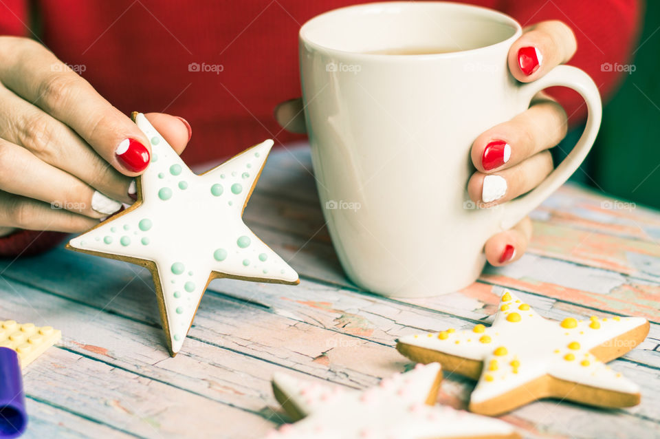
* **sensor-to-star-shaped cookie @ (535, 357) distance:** 32cm
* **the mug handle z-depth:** 39cm
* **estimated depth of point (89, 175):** 37cm
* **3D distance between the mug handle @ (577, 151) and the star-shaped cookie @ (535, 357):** 10cm
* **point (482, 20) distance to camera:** 39cm
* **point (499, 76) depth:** 36cm
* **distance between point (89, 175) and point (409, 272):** 13cm
